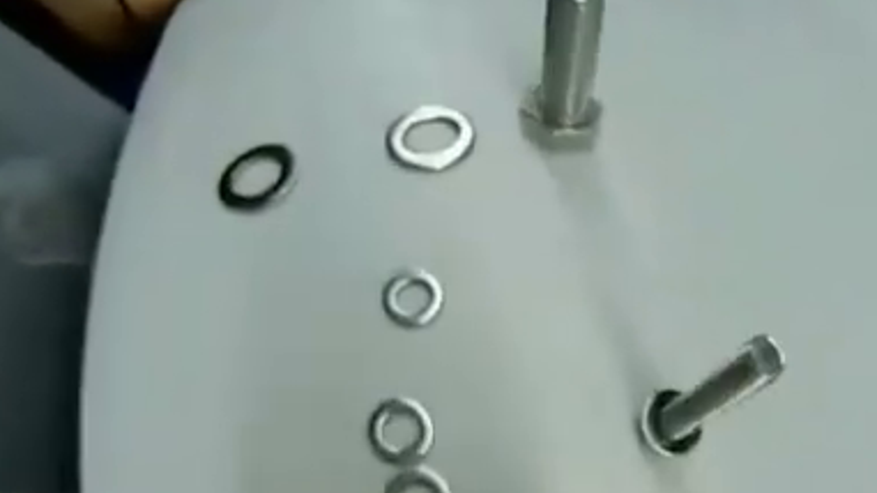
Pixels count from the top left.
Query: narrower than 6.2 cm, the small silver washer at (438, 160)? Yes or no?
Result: yes
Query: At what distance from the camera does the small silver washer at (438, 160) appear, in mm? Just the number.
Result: 181
